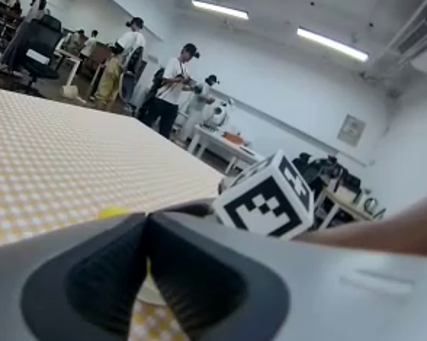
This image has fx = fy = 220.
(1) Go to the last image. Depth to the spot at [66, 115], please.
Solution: 55 centimeters
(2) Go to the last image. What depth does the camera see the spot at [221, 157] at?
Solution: 503 centimeters
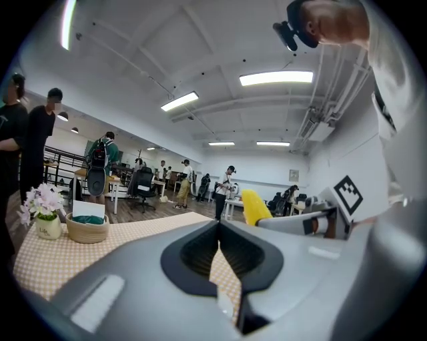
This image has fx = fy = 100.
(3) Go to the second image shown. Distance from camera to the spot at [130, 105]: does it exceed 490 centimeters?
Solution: No
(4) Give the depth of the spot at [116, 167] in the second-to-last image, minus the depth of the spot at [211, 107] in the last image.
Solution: -235 centimeters
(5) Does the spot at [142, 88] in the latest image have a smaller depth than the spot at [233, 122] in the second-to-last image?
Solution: Yes
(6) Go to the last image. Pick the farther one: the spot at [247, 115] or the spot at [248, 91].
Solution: The spot at [247, 115]
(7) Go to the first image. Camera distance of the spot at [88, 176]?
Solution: 37 centimeters
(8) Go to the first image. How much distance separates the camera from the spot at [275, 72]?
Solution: 449 centimeters
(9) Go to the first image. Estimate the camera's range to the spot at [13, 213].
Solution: 20 centimeters
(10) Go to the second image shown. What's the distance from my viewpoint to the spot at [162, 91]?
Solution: 246 centimeters
